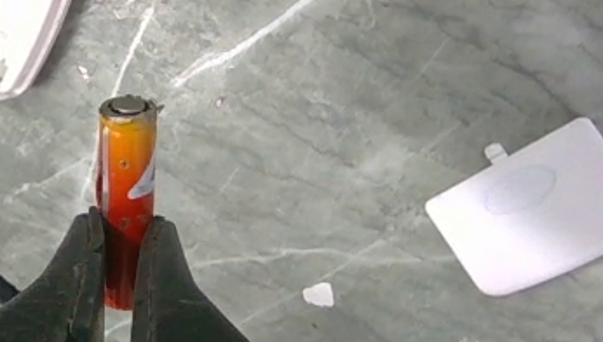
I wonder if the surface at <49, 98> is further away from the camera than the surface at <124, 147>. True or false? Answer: true
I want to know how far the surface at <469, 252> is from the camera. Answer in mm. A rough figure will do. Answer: 226mm
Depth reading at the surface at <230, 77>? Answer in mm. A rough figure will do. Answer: 229mm
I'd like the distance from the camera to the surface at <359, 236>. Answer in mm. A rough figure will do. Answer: 238mm
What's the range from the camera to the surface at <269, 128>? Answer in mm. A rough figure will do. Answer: 232mm
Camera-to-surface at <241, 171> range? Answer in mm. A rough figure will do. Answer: 238mm
